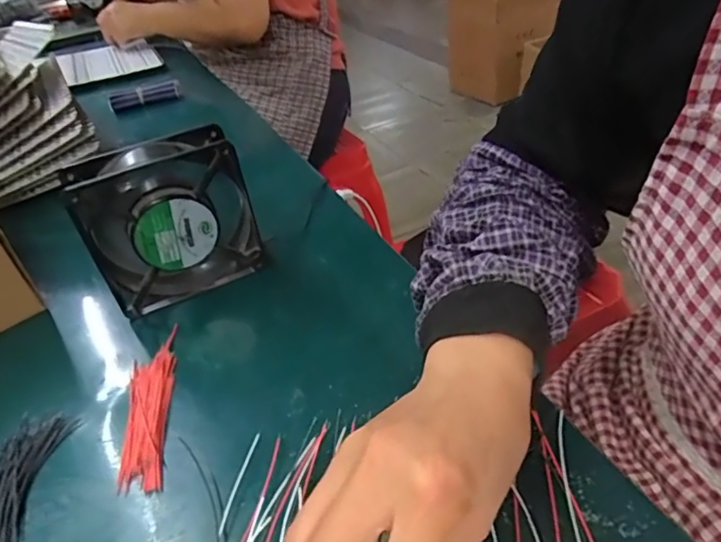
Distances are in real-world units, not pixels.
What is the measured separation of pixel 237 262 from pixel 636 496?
1.051 feet

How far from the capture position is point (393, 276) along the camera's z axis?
1.405 ft

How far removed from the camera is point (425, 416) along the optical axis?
0.767ft

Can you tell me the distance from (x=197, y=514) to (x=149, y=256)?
0.19 meters

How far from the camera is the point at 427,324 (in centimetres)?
31.7

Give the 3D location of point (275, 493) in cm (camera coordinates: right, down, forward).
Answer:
(-4.7, 12.2, 30.0)

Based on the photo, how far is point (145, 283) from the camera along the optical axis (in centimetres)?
41.9

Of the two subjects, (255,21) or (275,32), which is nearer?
(275,32)

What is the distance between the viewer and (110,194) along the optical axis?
373 mm

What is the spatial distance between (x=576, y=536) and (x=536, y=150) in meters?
0.23

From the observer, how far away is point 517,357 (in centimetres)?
27.4

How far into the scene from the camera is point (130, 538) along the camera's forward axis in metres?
0.29

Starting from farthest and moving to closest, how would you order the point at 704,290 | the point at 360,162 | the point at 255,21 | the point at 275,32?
1. the point at 360,162
2. the point at 255,21
3. the point at 275,32
4. the point at 704,290

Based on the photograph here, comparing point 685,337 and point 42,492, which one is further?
point 42,492

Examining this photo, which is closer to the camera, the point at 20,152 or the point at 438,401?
the point at 438,401

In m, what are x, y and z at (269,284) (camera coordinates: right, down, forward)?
(-0.074, 0.011, 0.445)

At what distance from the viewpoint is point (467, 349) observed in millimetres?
276

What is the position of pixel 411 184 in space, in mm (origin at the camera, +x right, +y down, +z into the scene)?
(172, -290, 1833)

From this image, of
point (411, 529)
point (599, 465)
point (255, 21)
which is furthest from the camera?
point (255, 21)

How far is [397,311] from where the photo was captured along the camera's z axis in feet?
1.31

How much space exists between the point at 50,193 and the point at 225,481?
1.479ft

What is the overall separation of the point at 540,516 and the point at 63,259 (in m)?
0.57

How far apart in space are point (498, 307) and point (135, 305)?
285mm
